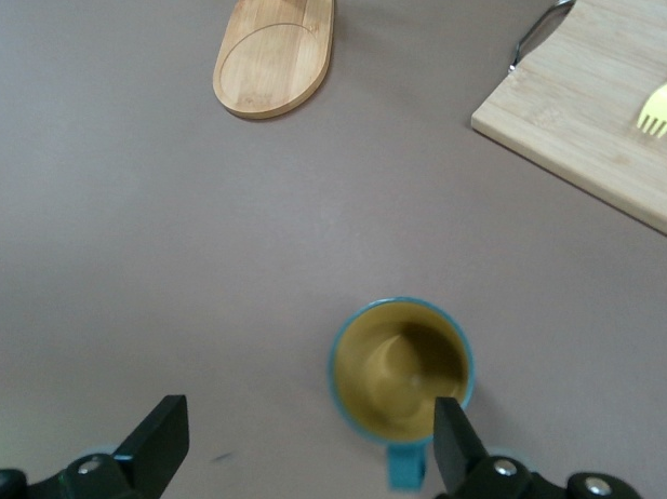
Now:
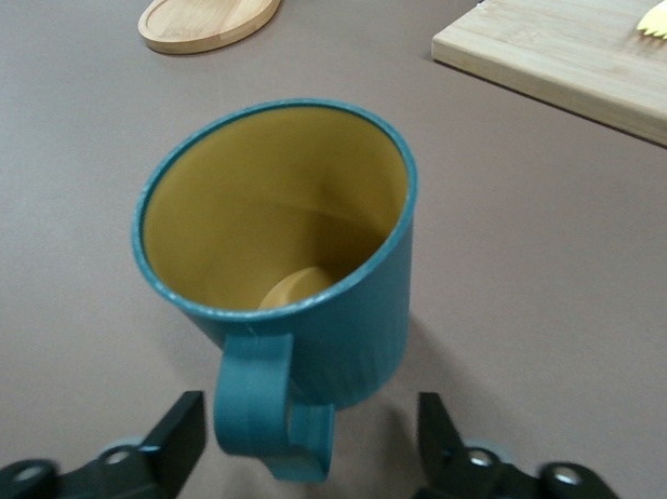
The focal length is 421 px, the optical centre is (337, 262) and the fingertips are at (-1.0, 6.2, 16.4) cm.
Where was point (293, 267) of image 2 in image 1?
[388, 337]
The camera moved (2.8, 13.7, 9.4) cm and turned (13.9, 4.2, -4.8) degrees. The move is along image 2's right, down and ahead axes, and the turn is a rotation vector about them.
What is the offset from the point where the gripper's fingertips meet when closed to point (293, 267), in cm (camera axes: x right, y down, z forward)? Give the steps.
Same point in image 1: (388, 337)
Lens distortion: small
Corrected for the turn = (388, 337) rotated by (-13.9, -4.2, 4.8) degrees = (348, 452)
Parallax in y = 452 - 267 = 185 px
Pixels from centre = 452 - 262 = 190 px
Depth = (focal length * move down - pixels from centre * move ahead) / parallax = (421 * 13.7 - 190 * 9.4) / 185 = (5767.7 - 1786) / 185 = 3981.7 / 185 = 21.5 cm
Right of the camera = (x - centre x) * depth / focal length = (293 - 337) * 21.5 / 421 = -2.2 cm
Down from the camera = (y - centre y) * depth / focal length = (267 - 262) * 21.5 / 421 = 0.3 cm
Offset = (right, down, depth) - fingertips = (-2.2, 0.3, 21.5) - (-1.0, 6.2, 16.4) = (-1.2, -5.9, 5.1) cm
Is that point where the fingertips would close? no
